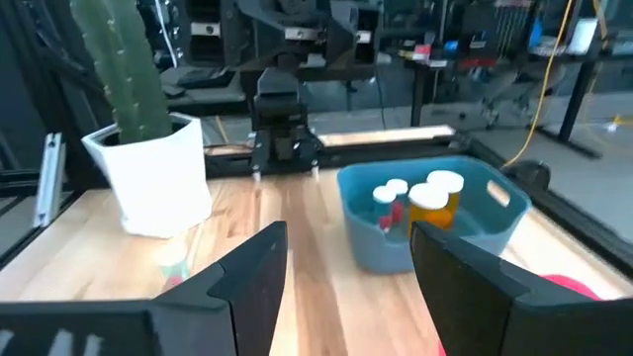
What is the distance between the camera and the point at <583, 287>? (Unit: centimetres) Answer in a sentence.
Seen from the camera, the point at <583, 287> lies at a depth of 27.1 centimetres.
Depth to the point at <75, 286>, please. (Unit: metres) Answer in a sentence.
The depth of the point at <75, 286> is 0.368 metres.
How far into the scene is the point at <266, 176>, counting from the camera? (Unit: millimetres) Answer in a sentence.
Relative to the camera, the point at <266, 176> sits at a depth of 603 millimetres.
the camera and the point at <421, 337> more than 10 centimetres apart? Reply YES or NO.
YES
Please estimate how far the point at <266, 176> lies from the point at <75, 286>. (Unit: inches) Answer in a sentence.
As the crow flies, the point at <266, 176> to the point at <75, 286> is 12.7 inches.
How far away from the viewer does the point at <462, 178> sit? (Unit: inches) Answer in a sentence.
The point at <462, 178> is at a depth of 18.1 inches.
